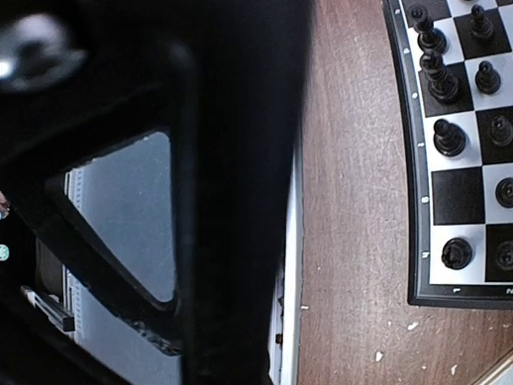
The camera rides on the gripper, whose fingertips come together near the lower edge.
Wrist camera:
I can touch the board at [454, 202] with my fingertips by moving 12.2 cm right, 2.3 cm up and 8.1 cm forward.
